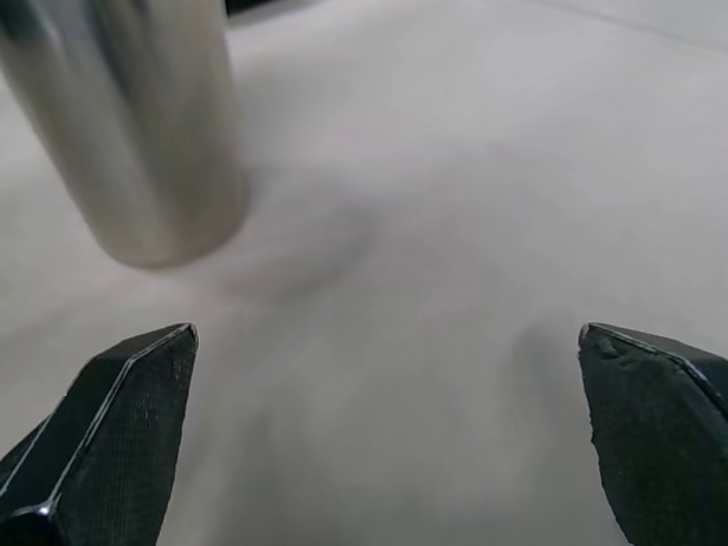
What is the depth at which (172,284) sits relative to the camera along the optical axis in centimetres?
15.7

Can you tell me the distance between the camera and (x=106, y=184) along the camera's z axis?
14.0cm

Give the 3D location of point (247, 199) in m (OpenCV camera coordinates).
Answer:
(-0.040, -0.025, 0.184)

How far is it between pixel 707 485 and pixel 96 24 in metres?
0.14

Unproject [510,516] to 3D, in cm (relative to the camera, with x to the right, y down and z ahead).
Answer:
(2.8, 4.6, 10.3)

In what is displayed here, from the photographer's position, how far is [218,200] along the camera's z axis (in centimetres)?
15.8

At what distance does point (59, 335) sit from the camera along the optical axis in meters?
0.14

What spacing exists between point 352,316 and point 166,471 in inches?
2.87

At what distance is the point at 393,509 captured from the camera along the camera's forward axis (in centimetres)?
10.7

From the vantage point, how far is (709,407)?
69 mm

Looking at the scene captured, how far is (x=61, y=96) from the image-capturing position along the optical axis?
4.87 inches

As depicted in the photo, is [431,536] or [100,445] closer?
[100,445]

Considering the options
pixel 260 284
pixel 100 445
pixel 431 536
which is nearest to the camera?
pixel 100 445

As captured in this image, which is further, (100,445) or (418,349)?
(418,349)

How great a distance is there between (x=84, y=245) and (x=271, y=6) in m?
0.21

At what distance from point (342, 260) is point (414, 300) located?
0.088ft

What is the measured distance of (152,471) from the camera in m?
0.07

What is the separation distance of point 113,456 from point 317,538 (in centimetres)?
5.3

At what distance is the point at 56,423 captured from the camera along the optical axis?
0.205 feet

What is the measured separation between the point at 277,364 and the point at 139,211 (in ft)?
0.19

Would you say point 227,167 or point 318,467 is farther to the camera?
point 227,167

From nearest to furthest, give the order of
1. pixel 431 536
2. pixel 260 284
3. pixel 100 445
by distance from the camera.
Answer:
pixel 100 445
pixel 431 536
pixel 260 284

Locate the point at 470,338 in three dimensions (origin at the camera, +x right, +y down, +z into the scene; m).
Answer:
(0.026, 0.016, 0.138)
